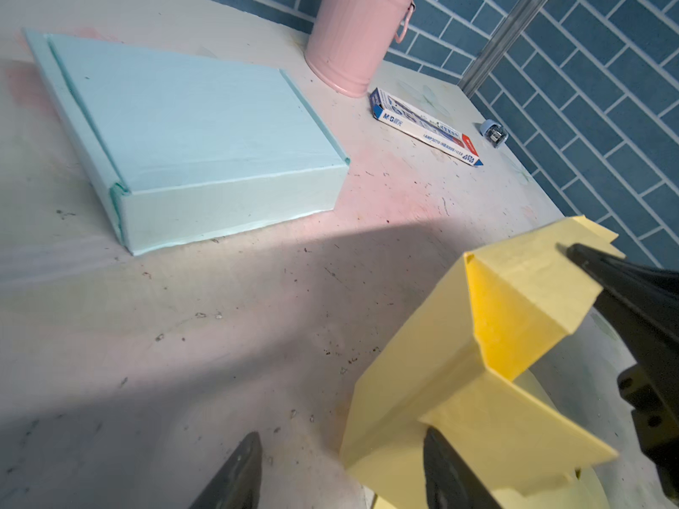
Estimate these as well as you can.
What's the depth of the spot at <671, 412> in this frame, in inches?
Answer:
About 4.2 inches.
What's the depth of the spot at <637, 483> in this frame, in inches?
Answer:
About 9.9 inches.
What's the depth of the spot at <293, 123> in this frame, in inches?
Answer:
About 8.7 inches.
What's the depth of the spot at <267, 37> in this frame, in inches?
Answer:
About 14.5 inches.
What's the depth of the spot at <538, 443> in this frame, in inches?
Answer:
About 3.3 inches.
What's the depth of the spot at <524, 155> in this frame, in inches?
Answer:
About 27.2 inches.
